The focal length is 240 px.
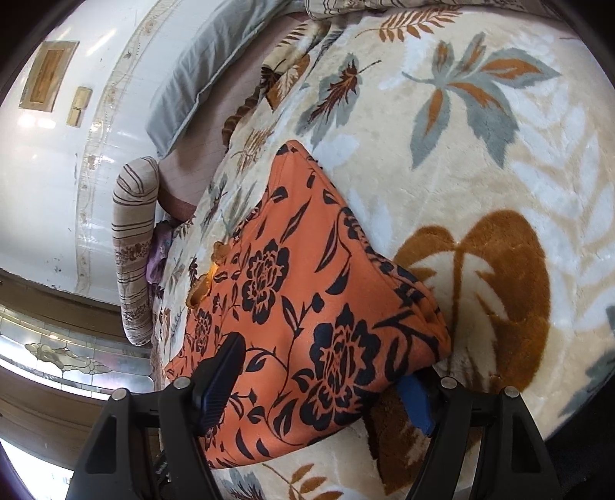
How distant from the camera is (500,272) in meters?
0.085

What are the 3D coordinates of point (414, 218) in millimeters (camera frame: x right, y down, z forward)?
(61, -31, 129)

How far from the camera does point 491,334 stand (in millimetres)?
82

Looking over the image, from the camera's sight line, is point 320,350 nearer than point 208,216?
Yes

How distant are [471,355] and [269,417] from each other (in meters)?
0.134

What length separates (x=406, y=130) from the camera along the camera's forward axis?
144 millimetres

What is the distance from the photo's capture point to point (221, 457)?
0.581 feet

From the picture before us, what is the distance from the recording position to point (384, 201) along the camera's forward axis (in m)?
0.150

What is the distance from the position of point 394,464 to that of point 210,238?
1.503 ft

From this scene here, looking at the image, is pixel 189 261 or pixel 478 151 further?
pixel 189 261

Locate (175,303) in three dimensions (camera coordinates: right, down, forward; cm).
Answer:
(-37.3, 8.9, 56.7)

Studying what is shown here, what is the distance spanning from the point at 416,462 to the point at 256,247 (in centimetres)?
21.9

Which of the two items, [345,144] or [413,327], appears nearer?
[413,327]

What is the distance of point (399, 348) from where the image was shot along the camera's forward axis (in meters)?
0.084

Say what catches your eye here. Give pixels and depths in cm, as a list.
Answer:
- garment (308, 277): 14.9 cm

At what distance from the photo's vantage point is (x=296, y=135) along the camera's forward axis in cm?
27.8

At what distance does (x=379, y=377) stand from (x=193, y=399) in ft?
0.242

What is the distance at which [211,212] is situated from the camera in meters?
0.507
